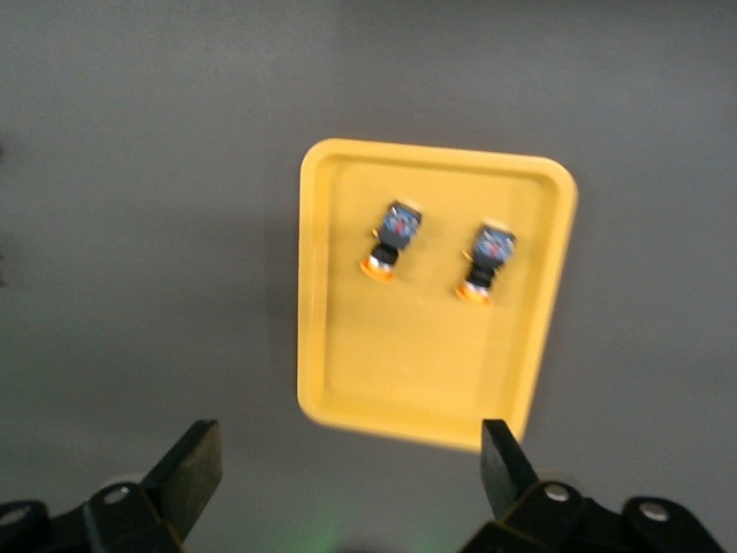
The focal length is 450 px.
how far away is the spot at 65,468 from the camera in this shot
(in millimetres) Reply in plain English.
The spot at 65,468 lies at roughly 691 millimetres from the camera.
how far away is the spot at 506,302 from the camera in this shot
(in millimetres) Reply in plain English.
The spot at 506,302 lies at roughly 487 millimetres from the camera.
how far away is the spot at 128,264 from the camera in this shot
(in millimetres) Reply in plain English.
The spot at 128,264 lies at roughly 553 millimetres from the camera.
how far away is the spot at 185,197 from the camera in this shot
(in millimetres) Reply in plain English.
The spot at 185,197 lies at roughly 512 millimetres from the camera.
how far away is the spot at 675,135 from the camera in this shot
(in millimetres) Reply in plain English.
The spot at 675,135 lies at roughly 409 millimetres from the camera.
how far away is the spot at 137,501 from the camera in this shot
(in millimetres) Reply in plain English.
The spot at 137,501 lies at roughly 103 millimetres from the camera.
